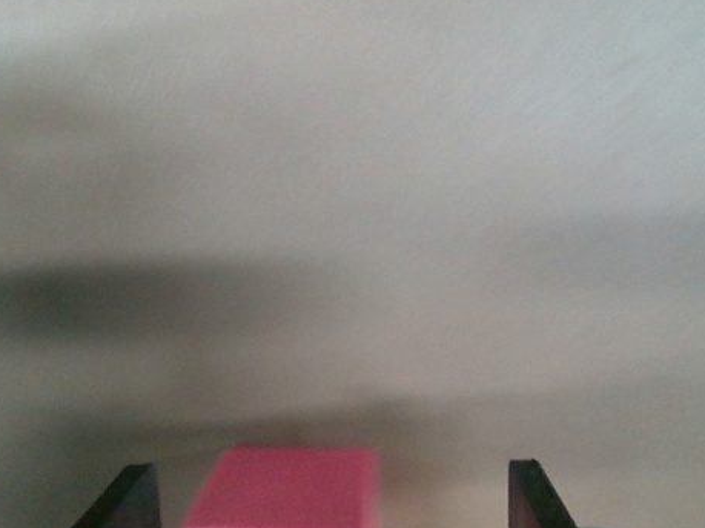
What is the depth value of the surface at 225,148?
A. 4.7 inches
B. 9.2 inches
B
Is the gap between the camera and the surface at 558,174 smaller than 7 inches?
A. No
B. Yes
A
Now find how far the surface at 501,200 is from the surface at 558,174.
A. 0.5 inches
B. 1.7 inches
C. 0.9 inches
C
